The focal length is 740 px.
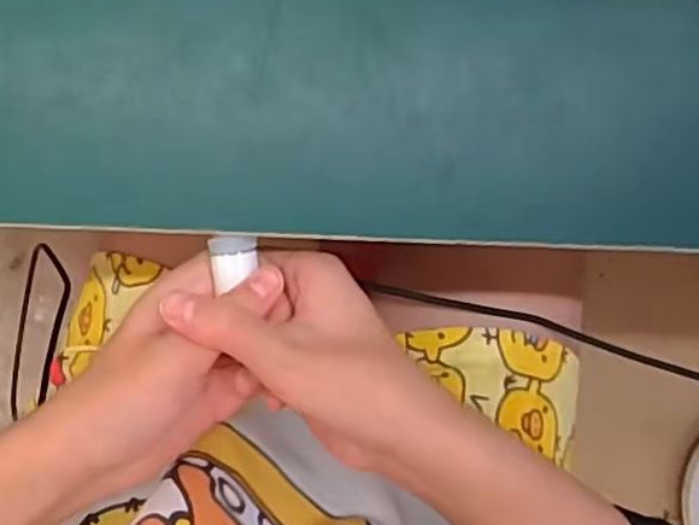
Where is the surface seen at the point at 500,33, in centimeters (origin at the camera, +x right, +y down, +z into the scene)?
(5.7, -9.2, 30.4)

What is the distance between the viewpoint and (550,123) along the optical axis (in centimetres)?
31.3

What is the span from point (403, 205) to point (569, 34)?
3.67 inches

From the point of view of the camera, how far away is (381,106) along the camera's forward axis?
0.301m

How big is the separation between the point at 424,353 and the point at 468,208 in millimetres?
233

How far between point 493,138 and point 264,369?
0.425ft

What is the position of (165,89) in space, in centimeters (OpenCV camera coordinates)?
(-7.5, -7.0, 28.6)

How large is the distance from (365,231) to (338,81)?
6.2 cm

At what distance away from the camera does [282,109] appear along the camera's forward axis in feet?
0.968

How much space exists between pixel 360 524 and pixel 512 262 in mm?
234

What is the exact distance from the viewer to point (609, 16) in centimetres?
31.0

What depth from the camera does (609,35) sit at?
0.313 meters

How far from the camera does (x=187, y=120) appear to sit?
0.292m

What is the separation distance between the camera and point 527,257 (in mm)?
537

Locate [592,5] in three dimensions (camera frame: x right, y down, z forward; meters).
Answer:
(0.092, -0.102, 0.306)

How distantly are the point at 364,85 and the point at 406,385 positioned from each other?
120 millimetres

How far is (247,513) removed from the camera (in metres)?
0.340

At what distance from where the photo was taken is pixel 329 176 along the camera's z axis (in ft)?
0.995
